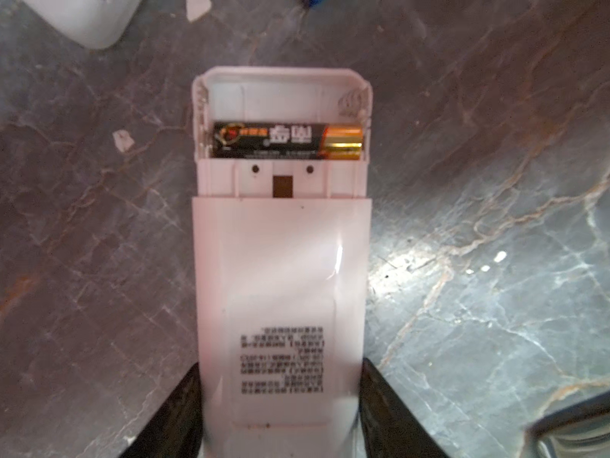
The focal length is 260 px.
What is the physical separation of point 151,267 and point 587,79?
155 mm

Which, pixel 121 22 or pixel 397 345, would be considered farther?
pixel 397 345

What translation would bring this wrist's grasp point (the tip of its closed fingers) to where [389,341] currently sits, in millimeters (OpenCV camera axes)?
(40, -12, 5)

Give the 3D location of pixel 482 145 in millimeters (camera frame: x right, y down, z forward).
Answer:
(57, -26, 90)

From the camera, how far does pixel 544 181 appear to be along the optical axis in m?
0.093

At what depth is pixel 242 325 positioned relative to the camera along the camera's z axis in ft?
0.245

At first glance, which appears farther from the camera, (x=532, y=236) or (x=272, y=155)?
(x=532, y=236)

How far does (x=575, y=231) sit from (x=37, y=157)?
189mm

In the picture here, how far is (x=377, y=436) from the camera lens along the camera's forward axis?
0.075 m

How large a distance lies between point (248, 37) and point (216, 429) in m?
0.118

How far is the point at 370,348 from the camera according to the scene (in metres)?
0.099

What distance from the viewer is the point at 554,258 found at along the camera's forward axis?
0.318ft

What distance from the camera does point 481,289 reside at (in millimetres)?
97

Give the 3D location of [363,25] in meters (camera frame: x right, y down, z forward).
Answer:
(0.018, -0.060, 0.083)

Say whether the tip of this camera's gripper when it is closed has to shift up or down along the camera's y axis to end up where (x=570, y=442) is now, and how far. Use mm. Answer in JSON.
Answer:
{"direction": "down", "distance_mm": 21}

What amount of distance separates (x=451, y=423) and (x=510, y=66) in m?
0.119

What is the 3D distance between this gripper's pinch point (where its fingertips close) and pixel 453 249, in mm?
75

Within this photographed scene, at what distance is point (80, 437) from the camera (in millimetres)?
101

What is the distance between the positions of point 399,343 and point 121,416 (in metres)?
0.115

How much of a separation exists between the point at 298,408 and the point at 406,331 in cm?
4.6

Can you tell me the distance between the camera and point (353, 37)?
8.3 centimetres

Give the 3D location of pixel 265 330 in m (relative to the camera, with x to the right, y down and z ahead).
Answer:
(-0.012, 0.028, 0.076)

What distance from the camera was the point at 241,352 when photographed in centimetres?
7.6

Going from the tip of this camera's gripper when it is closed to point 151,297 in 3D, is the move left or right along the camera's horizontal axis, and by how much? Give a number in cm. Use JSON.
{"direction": "left", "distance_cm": 4.9}
